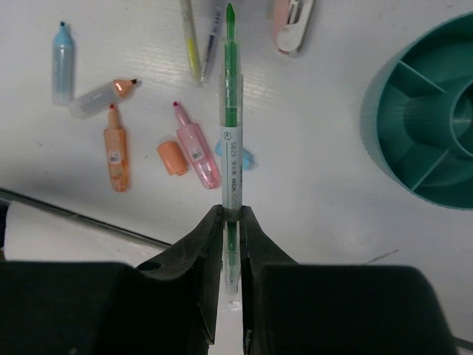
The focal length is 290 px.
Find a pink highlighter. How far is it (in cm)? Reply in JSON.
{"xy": [196, 144], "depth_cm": 34.8}
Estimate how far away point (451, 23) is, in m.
0.213
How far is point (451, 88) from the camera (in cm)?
21.1
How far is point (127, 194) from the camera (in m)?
0.394
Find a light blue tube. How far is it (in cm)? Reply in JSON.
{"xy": [63, 62], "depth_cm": 36.5}
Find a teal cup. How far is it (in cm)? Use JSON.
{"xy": [429, 119], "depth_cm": 23.4}
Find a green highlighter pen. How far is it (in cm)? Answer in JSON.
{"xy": [230, 111], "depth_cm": 11.7}
